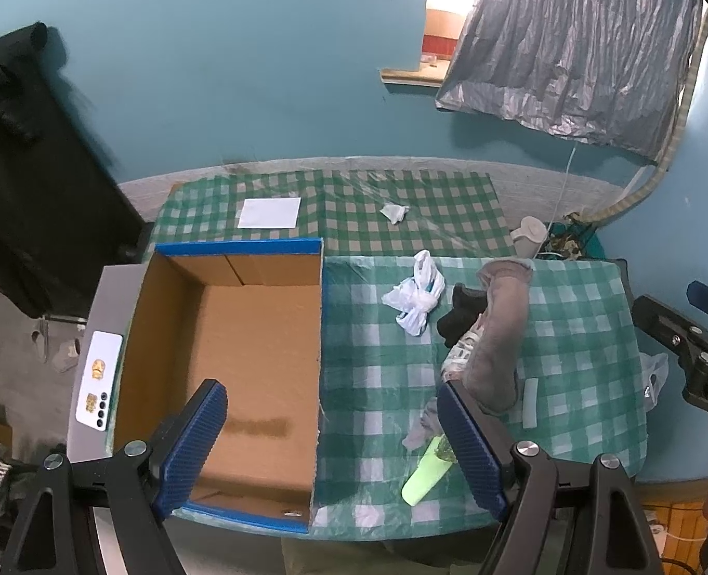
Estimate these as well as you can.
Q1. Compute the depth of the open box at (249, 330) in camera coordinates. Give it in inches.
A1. around 16 in

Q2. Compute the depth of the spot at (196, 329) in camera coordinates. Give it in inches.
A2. around 16 in

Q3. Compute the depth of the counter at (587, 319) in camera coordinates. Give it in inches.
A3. around 17 in

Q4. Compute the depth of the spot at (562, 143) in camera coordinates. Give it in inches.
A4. around 33 in

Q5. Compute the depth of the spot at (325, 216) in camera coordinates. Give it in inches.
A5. around 36 in

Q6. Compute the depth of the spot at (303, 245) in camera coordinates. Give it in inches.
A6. around 14 in

